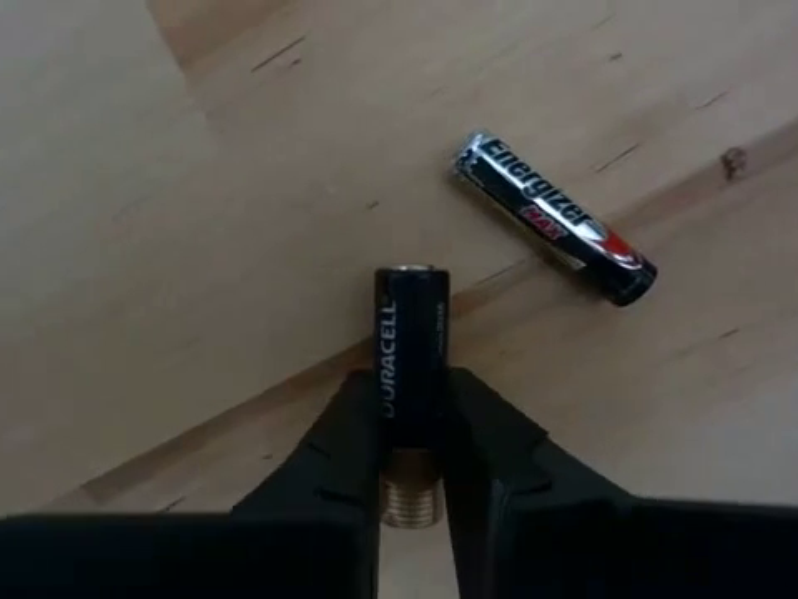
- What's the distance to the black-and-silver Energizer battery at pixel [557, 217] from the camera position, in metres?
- 0.097 m, roughly.
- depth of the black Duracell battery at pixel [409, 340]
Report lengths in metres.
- Depth: 0.096 m.
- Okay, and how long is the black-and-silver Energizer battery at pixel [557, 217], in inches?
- Roughly 1.7 in at its longest.
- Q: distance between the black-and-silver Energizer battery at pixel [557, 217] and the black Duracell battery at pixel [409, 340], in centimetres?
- Somewhere around 3.5 cm.
